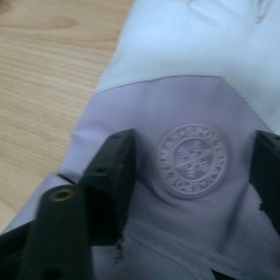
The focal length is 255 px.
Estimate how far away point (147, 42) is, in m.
0.123
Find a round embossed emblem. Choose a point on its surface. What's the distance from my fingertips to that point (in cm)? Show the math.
Where the fingertips would meet: at (188, 154), depth ≈ 11.2 cm
Round embossed emblem: at (191, 159), depth ≈ 9.9 cm
Ahead = object depth - fingertip depth = 9.9 - 11.2 = -1.3 cm
Right of the fingertips ≈ 0.0 cm
Down from the fingertips ≈ 0.1 cm
Straight-line distance = √(ahead² + right² + down²) = √((-1.3)² + 0.0² + 0.1²) = 1.3 cm
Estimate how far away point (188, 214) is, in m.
0.094
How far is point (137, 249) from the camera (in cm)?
8.9
